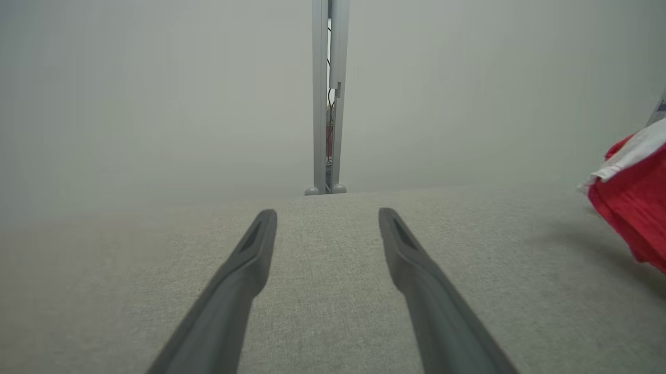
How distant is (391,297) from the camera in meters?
0.21

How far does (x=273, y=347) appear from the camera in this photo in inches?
6.82

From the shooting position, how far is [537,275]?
0.775 feet

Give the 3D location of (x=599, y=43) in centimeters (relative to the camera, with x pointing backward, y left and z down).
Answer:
(-61.1, -68.3, -39.7)

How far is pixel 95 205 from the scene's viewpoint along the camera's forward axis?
579 mm

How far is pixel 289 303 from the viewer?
0.20 m

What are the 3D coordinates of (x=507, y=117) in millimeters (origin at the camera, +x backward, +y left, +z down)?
(-675, -468, -216)

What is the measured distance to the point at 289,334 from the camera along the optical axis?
18.2 cm

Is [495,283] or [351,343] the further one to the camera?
[495,283]

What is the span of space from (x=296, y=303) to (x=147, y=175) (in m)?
0.55

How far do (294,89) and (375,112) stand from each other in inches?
7.80

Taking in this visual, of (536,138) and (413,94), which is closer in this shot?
(413,94)

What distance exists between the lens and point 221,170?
1.963 feet

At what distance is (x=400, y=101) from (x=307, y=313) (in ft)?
1.82

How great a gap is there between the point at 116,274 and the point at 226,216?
127mm

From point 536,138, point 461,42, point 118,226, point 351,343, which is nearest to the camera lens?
point 351,343

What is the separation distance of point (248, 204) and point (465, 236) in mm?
282

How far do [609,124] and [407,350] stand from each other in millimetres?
1027

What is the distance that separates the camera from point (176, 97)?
1.684 ft

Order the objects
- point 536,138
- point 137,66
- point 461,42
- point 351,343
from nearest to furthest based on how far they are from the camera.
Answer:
point 351,343 < point 137,66 < point 461,42 < point 536,138

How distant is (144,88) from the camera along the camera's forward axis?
49.4 centimetres

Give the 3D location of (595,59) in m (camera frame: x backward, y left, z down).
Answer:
(-0.631, -0.691, -0.364)

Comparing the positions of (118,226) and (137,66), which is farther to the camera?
(137,66)
